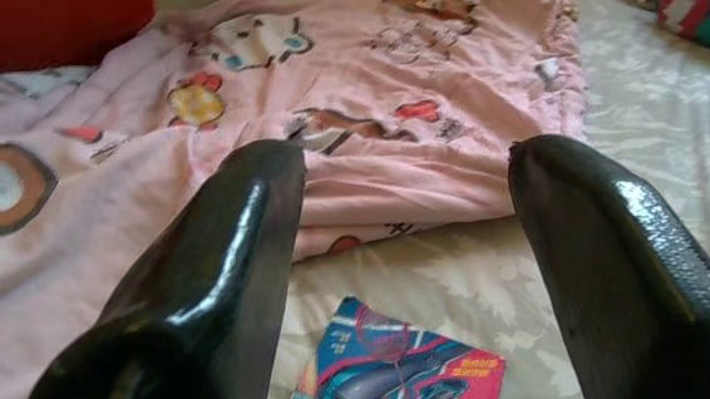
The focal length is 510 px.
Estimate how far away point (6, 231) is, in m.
0.371
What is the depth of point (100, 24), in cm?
72.3
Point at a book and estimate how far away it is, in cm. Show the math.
Position in the image: (390, 393)
Opposite edges: (302, 378), (502, 378)
Size in pixels = 502 - 302 = 200 px
Actual size ≈ 15.4 cm
Depth = focal length * actual size / size in pixels = 510 * 15.4 / 200 = 39.3 cm
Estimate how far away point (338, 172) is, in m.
0.509
